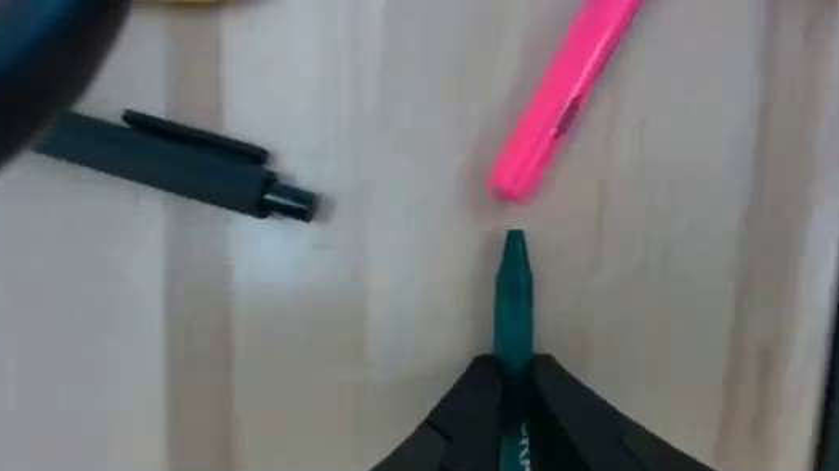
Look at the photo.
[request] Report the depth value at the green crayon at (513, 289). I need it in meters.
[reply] 0.095 meters
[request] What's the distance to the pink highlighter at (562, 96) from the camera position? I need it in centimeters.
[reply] 8.9 centimeters
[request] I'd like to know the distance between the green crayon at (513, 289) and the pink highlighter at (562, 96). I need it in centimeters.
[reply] 3.5 centimeters
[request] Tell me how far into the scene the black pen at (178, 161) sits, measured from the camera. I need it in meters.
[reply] 0.093 meters
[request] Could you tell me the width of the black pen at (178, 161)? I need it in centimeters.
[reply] 1.3 centimeters
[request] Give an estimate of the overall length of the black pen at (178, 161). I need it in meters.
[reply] 0.050 meters
